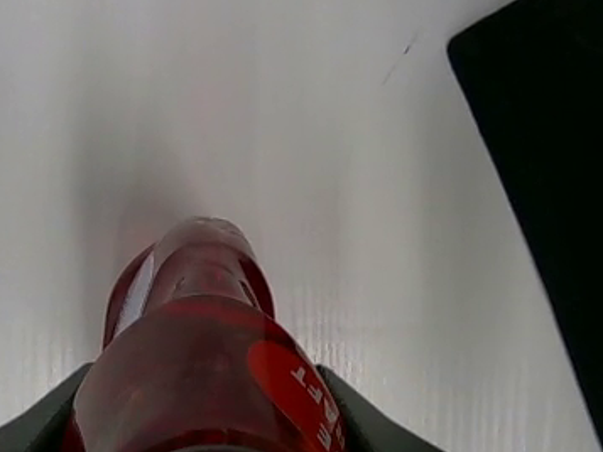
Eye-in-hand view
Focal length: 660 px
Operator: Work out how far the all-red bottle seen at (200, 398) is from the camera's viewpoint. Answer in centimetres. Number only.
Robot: 8.6
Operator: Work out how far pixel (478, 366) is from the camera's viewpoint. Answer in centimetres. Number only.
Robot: 27.5
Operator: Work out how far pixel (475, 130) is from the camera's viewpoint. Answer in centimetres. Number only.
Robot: 27.9
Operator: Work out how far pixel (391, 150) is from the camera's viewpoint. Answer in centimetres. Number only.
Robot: 27.0
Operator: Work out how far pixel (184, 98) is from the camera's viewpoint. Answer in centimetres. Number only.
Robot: 25.3
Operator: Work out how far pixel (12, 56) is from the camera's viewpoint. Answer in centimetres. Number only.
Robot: 23.9
